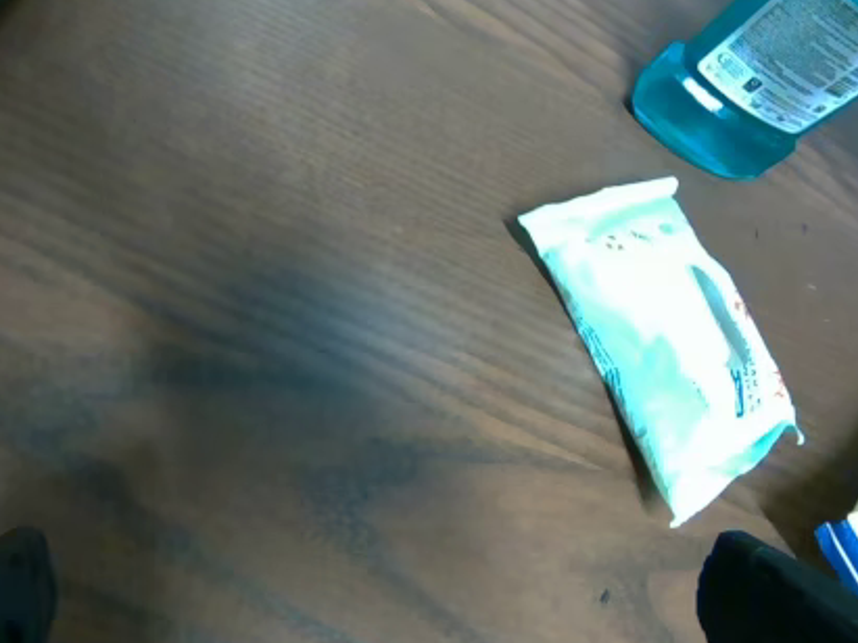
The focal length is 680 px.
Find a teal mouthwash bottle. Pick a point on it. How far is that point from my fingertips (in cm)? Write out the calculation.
Where the fingertips would meet: pixel (365, 569), depth ≈ 9.5 cm
Teal mouthwash bottle: pixel (815, 34), depth ≈ 25.7 cm
Ahead = object depth − fingertip depth = 25.7 − 9.5 = 16.2 cm
Right of the fingertips ≈ 17.0 cm
Down from the fingertips ≈ -14.7 cm
Total distance = √(ahead² + right² + down²) = √(16.2² + 17.0² + (-14.7)²) = 27.7 cm
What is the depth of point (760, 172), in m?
0.317
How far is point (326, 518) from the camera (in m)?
0.200
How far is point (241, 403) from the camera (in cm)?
20.1
